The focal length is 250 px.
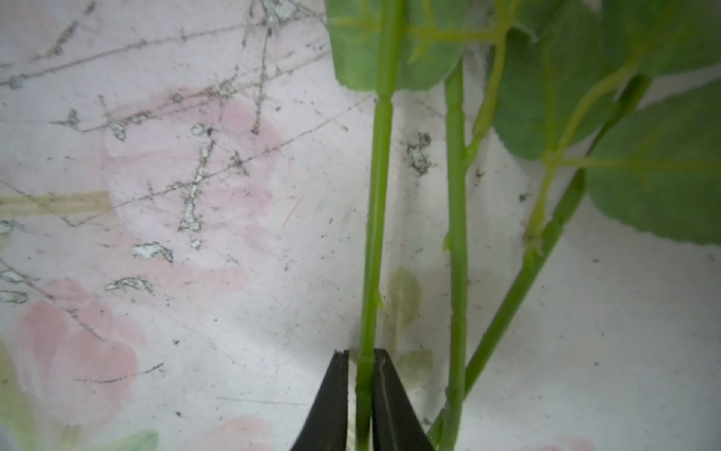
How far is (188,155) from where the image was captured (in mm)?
94

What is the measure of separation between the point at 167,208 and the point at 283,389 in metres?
0.09

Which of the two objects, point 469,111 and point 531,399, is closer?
point 469,111

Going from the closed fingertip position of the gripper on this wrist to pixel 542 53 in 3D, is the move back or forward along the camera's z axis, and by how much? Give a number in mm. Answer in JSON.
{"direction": "back", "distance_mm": 20}

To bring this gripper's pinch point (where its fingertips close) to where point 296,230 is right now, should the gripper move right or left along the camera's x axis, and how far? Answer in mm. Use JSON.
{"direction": "left", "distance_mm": 24}

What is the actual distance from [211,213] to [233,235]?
0.037 feet

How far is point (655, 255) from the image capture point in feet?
0.29

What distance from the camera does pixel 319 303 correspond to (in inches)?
4.02

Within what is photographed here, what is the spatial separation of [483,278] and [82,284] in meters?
0.17

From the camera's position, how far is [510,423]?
4.19 inches

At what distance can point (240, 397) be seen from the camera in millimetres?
114

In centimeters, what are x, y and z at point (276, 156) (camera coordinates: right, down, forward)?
(-2.9, -2.2, 9.2)

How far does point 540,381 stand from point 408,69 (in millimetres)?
121

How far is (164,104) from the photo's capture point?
91mm

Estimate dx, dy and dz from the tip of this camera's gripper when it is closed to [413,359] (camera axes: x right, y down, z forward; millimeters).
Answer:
(23, 3, 9)

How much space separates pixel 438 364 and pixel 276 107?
112 millimetres

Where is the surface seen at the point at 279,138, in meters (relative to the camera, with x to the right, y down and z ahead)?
(-0.028, -0.027, 0.090)

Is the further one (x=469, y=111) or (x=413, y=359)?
(x=413, y=359)

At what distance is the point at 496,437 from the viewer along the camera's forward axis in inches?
4.27

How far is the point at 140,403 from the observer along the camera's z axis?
119 millimetres

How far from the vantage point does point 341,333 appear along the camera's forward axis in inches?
4.09

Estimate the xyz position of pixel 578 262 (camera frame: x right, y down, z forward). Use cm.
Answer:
(8.0, 1.4, 9.1)

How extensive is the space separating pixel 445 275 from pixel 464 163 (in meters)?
0.04

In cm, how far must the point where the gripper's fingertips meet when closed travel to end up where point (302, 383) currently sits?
3.3
